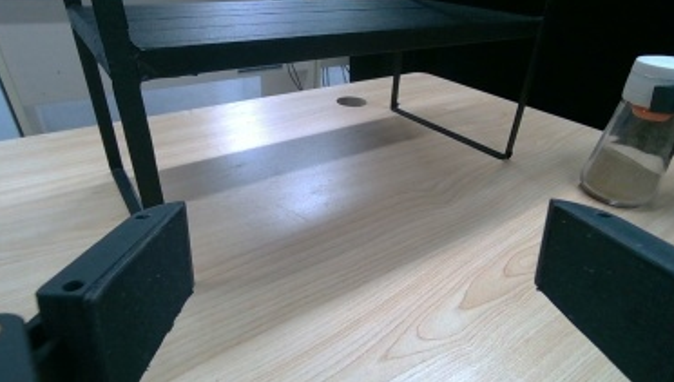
the surface at <386, 364> distance from viewpoint:
22cm
small jar position in the image:
<638, 131>
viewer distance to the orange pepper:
not in the image
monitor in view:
no
